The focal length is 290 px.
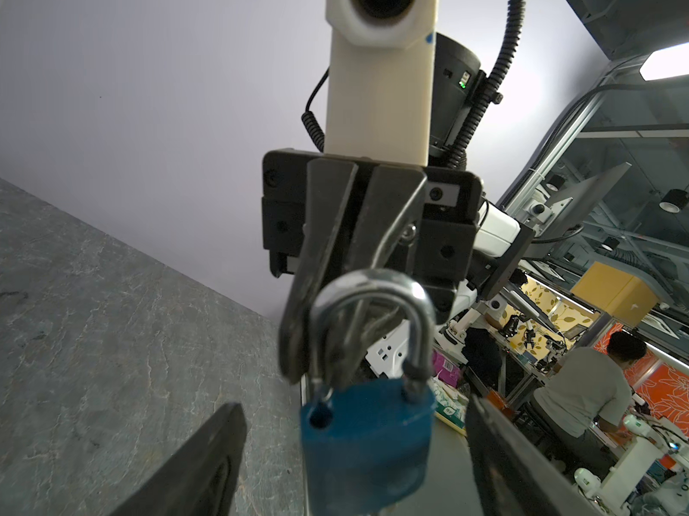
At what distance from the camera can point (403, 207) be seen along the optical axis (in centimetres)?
9.6

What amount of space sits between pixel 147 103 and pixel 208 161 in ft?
0.445

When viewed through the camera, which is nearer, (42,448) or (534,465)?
(534,465)

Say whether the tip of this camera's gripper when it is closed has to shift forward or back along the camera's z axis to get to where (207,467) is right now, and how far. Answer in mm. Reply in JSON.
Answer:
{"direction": "back", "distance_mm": 17}

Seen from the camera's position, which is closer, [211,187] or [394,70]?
[394,70]

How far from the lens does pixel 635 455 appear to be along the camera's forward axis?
85.0cm

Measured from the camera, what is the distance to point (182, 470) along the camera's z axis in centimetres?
7.0

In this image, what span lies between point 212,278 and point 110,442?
1.315ft

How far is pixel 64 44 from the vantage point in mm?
502

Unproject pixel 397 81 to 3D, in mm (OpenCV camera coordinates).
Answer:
(21, -66, 114)

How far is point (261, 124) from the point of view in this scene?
1.967 feet

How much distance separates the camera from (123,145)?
22.20 inches

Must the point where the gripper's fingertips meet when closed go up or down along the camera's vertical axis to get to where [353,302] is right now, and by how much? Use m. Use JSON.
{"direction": "up", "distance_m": 0.040}

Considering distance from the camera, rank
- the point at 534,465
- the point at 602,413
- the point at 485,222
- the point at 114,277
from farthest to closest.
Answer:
the point at 602,413
the point at 114,277
the point at 485,222
the point at 534,465

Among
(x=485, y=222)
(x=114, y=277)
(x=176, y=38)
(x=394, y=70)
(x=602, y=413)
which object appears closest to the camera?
(x=394, y=70)

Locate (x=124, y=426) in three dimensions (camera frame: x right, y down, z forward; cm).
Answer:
(-23.6, 16.9, 31.9)

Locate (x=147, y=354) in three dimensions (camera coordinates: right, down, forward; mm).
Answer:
(-268, 124, 404)

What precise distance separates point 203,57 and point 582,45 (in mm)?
822

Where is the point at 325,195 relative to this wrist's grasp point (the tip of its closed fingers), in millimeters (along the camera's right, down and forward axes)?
(-8, -70, 5)

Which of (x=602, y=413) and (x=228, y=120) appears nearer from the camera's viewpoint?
(x=228, y=120)

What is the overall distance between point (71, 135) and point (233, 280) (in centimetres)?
38.4

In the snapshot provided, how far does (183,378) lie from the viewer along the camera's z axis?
40.9 centimetres

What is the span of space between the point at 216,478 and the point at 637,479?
1291 mm

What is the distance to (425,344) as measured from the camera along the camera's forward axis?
0.069 m

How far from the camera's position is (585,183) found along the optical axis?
2.163ft

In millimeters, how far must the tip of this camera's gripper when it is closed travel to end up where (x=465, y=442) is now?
829

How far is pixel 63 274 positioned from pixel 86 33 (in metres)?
0.391
